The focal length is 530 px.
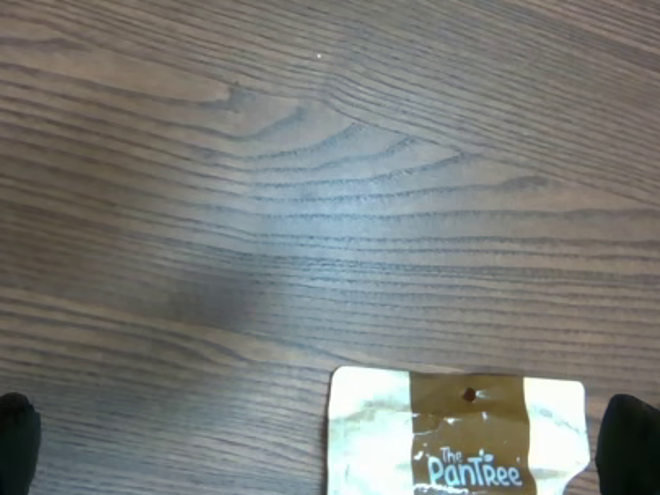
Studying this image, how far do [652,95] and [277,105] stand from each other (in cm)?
23.2

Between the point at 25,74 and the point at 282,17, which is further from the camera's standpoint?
the point at 282,17

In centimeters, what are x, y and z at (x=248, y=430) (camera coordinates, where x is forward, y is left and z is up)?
(27.3, 4.2, -9.5)

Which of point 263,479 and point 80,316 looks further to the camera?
point 263,479

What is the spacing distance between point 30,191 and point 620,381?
1.137 ft

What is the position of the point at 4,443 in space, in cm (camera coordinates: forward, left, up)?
(8.4, 5.3, -3.2)

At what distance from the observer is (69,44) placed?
0.807 ft

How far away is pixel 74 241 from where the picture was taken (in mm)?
250

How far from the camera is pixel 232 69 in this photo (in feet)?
0.870

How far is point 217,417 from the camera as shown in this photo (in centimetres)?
26.9

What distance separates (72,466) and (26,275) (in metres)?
0.095

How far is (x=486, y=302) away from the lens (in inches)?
11.97

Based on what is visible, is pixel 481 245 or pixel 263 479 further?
pixel 481 245

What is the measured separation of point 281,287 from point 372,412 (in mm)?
82

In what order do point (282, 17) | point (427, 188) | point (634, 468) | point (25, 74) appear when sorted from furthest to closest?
point (427, 188) > point (282, 17) > point (25, 74) > point (634, 468)

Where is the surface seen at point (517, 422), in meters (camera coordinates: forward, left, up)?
(0.296, -0.103, -0.096)

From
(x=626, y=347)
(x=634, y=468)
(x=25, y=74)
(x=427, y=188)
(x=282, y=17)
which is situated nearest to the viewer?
(x=634, y=468)

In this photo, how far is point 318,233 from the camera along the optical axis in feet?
0.915

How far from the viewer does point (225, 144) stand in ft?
0.871

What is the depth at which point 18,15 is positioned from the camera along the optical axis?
24.0 cm

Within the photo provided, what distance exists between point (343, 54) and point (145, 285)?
0.515 feet

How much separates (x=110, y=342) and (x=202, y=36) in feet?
0.521

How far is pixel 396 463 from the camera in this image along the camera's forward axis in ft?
0.901
